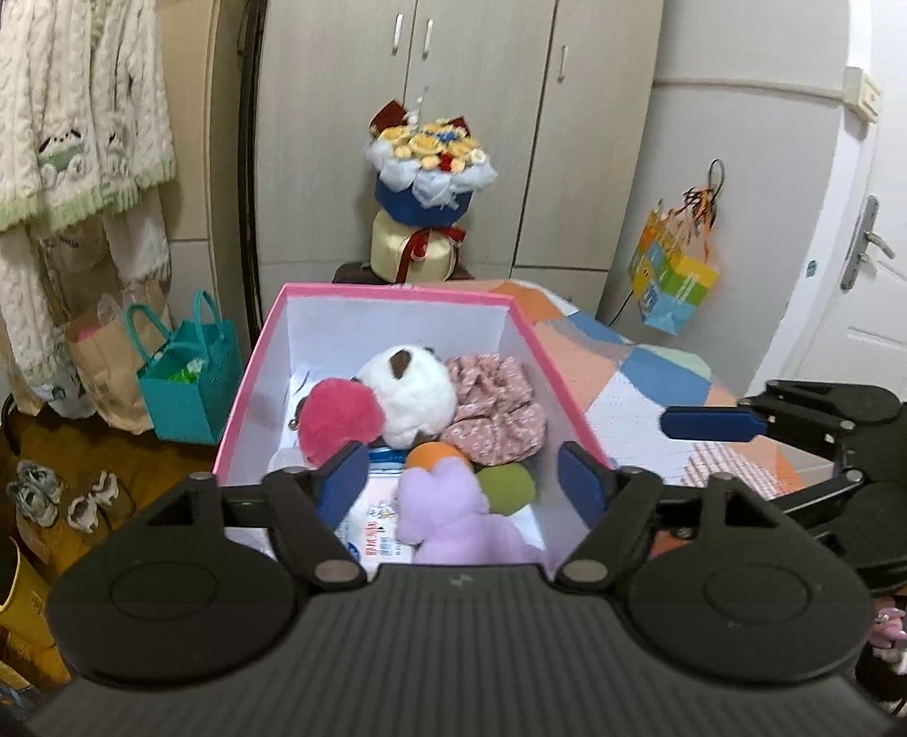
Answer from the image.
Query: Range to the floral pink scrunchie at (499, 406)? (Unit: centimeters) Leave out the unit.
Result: 31.3
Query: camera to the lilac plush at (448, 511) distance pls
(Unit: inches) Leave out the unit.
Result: 9.3
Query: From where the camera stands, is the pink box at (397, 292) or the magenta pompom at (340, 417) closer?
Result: magenta pompom
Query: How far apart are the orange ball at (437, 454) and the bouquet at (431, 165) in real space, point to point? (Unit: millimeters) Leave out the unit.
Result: 605
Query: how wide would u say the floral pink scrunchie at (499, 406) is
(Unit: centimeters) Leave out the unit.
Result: 6.4
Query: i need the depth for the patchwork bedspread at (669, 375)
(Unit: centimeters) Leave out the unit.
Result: 50.5
